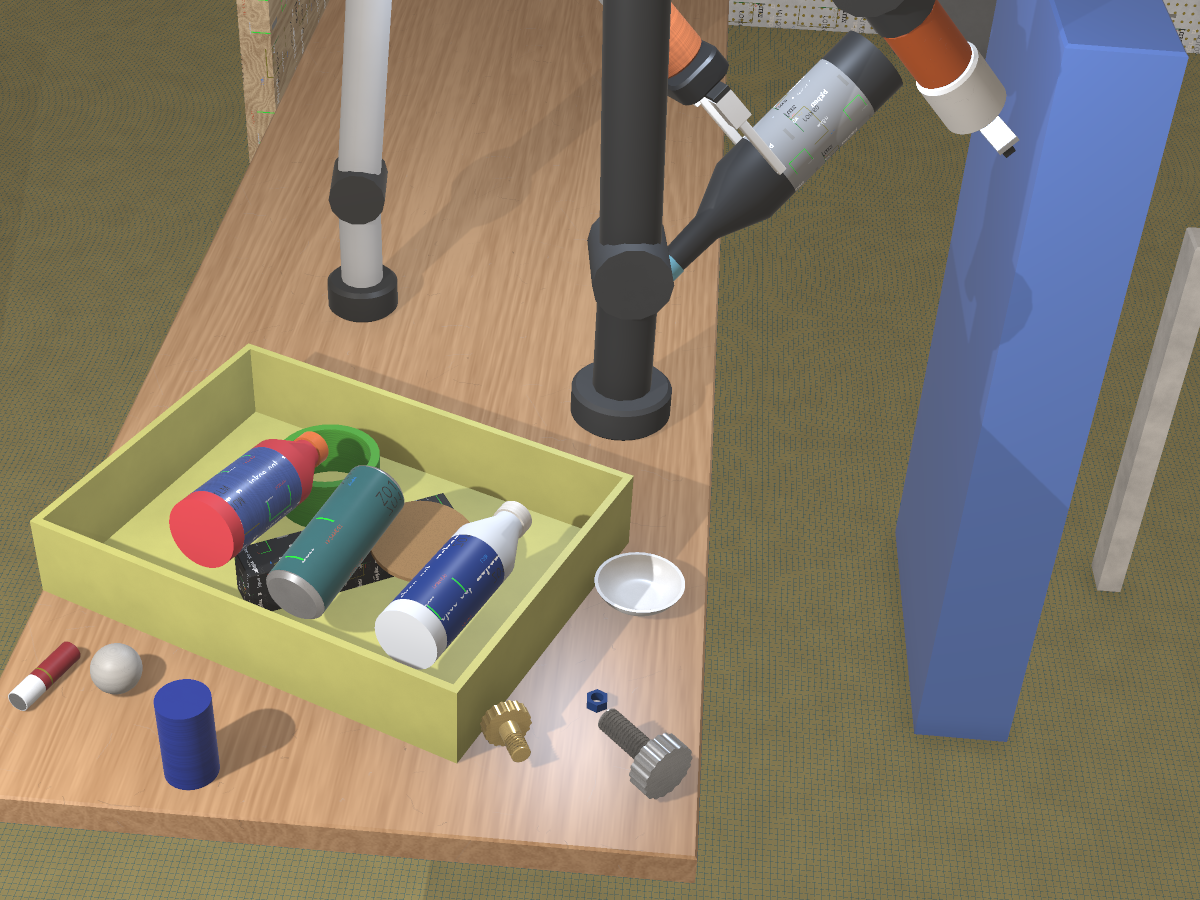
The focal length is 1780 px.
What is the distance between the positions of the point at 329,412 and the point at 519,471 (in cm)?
20.1

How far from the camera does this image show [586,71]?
2330 mm

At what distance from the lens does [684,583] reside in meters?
1.50

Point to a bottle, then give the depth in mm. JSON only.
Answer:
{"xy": [246, 499], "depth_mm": 1428}

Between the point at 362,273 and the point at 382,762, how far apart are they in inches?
24.55

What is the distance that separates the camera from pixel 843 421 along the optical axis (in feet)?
10.82

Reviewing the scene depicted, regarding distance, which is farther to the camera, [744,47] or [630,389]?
[744,47]

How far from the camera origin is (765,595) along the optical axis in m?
2.90

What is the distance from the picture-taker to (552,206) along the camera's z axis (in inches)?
80.42

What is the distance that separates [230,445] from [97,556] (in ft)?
0.82

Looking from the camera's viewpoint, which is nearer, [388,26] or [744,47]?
[388,26]

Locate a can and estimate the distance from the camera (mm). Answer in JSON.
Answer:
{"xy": [335, 542], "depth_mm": 1410}

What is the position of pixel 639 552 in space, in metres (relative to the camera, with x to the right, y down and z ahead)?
(0.034, 0.088, 1.533)

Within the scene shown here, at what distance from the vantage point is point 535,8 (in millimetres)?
2483

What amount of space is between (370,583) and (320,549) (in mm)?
117

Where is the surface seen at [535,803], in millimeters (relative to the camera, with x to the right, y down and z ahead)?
(-48, 264, 1328)

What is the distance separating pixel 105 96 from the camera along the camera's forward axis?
165.45 inches

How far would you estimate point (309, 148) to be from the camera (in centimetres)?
212.7

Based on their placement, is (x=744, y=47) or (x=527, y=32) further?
(x=744, y=47)
